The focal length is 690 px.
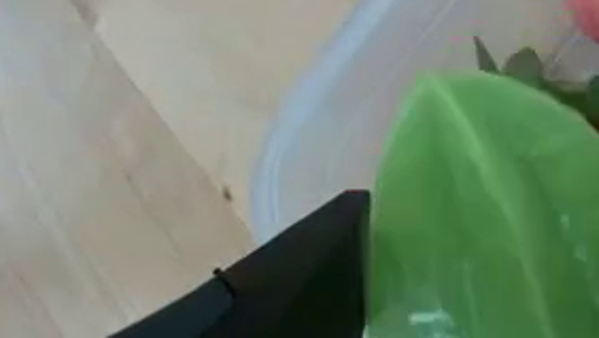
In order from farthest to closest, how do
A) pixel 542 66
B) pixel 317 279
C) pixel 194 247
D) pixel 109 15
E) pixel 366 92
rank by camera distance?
pixel 109 15 > pixel 194 247 > pixel 366 92 > pixel 542 66 > pixel 317 279

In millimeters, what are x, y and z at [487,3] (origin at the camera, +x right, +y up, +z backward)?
(49, 43, -172)

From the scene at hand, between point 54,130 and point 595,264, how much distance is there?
0.242 metres

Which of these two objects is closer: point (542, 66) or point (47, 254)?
point (542, 66)

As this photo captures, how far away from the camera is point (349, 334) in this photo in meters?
0.093

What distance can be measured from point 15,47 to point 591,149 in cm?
27.0

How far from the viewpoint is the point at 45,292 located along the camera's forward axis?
29.3 centimetres

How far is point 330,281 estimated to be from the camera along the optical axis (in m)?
0.084

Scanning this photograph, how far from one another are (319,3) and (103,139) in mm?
106

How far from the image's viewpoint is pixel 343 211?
0.318 ft

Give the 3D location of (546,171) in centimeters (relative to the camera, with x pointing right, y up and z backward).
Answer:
(3.4, -0.1, -9.1)

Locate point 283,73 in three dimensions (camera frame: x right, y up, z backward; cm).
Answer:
(-0.4, 3.0, -21.7)

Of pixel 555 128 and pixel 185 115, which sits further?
pixel 185 115

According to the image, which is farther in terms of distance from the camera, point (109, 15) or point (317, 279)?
point (109, 15)

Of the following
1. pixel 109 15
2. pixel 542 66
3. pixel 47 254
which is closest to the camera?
pixel 542 66

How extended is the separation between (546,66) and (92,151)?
0.177 metres

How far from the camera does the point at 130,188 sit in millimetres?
262

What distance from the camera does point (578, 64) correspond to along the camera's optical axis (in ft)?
0.513

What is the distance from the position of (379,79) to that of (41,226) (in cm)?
16.2

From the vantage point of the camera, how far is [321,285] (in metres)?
0.081

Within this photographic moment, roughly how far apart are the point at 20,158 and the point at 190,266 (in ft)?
0.338

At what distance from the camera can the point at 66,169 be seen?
28.4 centimetres

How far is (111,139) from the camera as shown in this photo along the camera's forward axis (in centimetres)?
26.8
